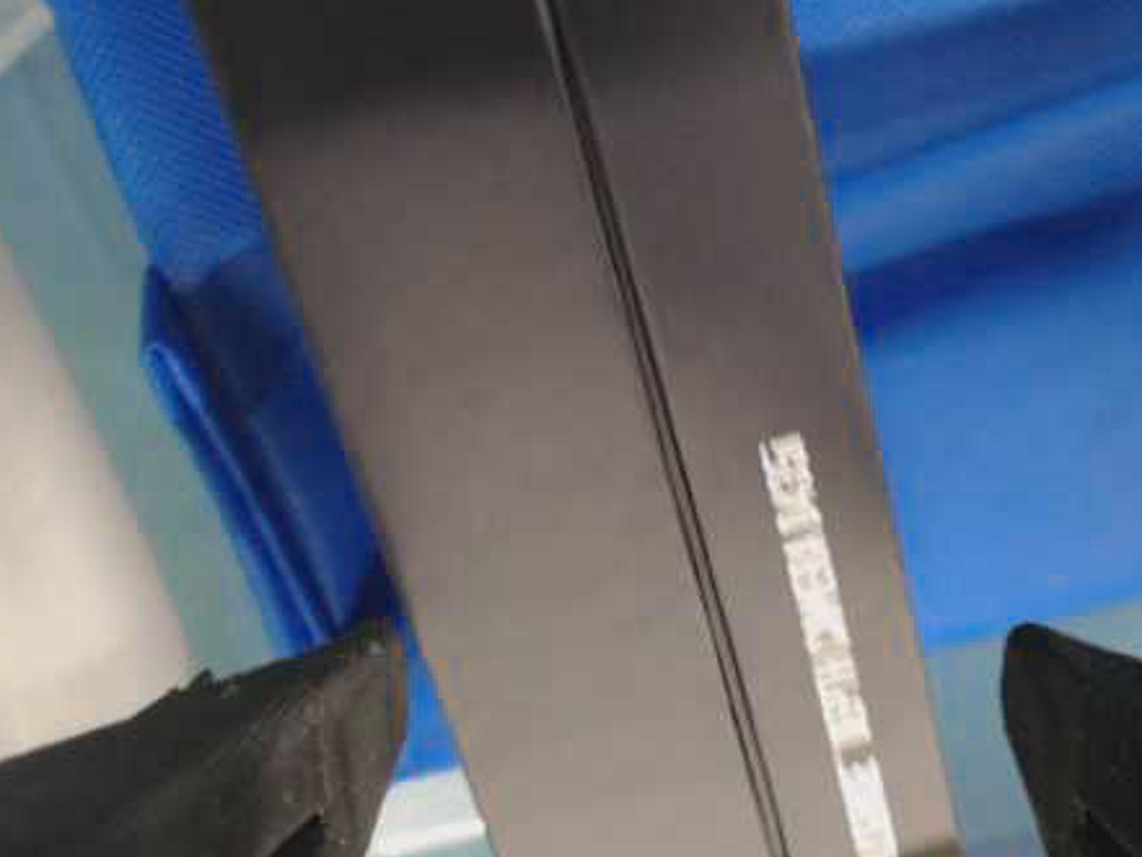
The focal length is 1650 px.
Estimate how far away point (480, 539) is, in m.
0.169
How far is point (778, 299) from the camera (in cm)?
16.1
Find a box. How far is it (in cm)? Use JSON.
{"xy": [640, 513], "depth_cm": 16.9}
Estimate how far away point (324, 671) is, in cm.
14.5
